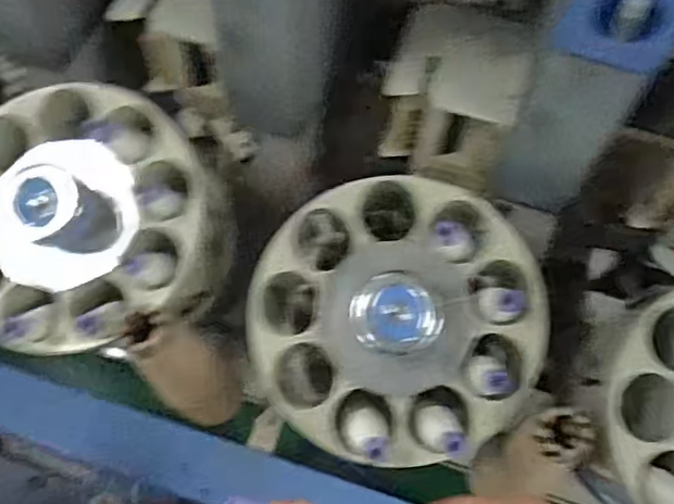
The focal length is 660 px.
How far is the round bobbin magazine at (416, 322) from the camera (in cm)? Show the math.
Endpoints: (246, 322), (549, 322)
Real size ≈ 26.3 cm
Apparent size = 549 − 246 = 303 px
Depth = focal length × real size ÷ apparent size = 660 × 26.3 ÷ 303 = 57.3 cm
